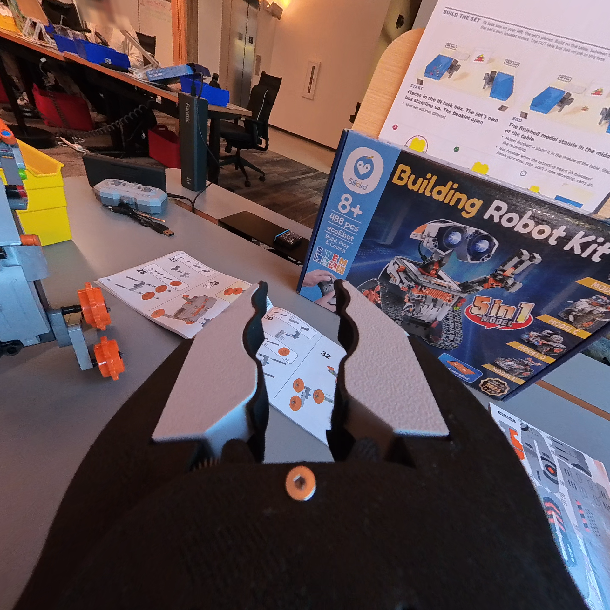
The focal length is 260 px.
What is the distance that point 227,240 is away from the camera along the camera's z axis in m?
0.474

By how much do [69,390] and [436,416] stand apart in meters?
0.283

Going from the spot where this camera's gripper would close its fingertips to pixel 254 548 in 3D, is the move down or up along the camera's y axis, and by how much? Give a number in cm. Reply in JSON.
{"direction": "down", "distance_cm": 5.3}

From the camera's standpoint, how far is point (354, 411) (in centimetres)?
7.0

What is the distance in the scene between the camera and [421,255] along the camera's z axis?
0.293 metres

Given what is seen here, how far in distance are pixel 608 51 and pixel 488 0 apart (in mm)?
142

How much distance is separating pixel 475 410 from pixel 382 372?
25 mm

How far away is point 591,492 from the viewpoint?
10.71 inches

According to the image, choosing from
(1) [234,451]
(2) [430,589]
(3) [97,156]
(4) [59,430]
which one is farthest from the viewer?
(3) [97,156]

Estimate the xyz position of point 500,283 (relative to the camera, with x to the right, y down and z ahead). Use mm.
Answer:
(206, -23, 270)

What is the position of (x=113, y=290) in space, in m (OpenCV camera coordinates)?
(-0.232, -0.018, 0.311)

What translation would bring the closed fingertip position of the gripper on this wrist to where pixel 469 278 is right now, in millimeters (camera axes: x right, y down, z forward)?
(183, -16, 128)

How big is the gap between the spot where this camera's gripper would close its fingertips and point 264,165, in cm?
420.9

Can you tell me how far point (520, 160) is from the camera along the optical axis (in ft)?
1.054

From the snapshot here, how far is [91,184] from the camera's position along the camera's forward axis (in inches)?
19.08

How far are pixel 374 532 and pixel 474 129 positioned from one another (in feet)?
1.436

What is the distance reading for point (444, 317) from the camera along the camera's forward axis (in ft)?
1.035

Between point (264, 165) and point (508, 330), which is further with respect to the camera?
point (264, 165)

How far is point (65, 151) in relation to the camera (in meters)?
2.335

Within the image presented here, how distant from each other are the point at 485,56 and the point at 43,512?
593 mm

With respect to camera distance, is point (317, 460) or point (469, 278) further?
point (469, 278)

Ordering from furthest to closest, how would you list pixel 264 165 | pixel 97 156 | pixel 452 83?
pixel 264 165, pixel 97 156, pixel 452 83

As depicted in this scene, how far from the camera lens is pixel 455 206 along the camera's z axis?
0.257 meters

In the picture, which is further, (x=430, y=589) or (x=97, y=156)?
(x=97, y=156)

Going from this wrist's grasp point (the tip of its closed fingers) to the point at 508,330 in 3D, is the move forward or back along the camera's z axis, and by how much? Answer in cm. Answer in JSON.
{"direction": "forward", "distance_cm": 13.6}

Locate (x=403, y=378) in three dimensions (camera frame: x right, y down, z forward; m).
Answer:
(0.030, 0.022, 0.077)

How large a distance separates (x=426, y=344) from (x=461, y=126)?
0.942 ft
